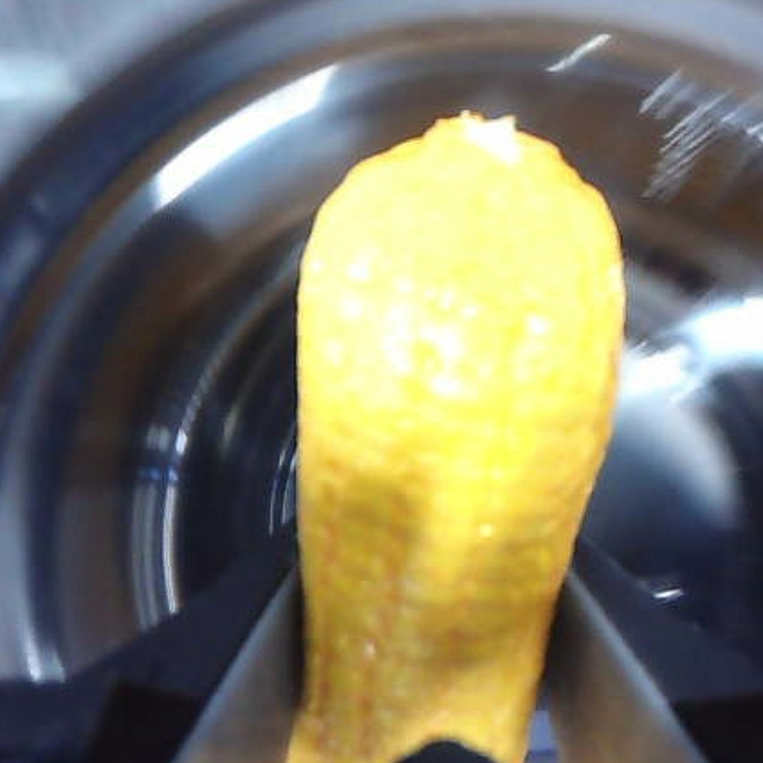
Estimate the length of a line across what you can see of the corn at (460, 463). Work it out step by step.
Real size ≈ 3.6 cm
Opposite edges: (299, 459), (598, 467)
Size in pixels = sqrt((598 - 299)^2 + (467 - 459)^2) = 299 px
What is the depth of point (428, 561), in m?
0.09
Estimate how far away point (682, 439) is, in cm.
23.4
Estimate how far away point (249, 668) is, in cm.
8.4
